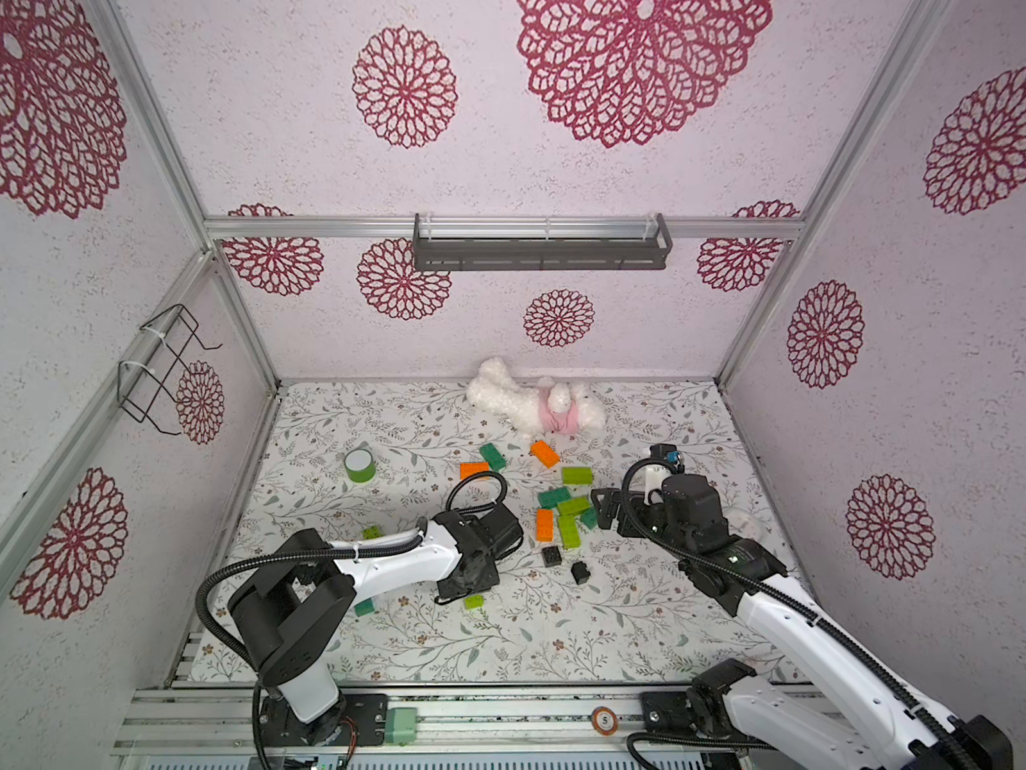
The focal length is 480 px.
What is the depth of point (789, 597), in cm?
51.5
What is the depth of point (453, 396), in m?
1.207
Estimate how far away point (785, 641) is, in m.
0.505
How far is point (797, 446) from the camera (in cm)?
102.4
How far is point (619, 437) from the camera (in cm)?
112.3
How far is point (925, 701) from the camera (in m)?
0.424
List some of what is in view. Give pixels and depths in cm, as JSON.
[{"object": "white pink plush toy", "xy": [544, 407], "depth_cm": 104.7}]
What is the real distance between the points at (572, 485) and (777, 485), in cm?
47.7
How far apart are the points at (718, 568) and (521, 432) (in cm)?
60.3
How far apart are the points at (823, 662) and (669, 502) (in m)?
0.219
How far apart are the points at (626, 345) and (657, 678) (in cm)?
76.3
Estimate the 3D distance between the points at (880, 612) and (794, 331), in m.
0.562
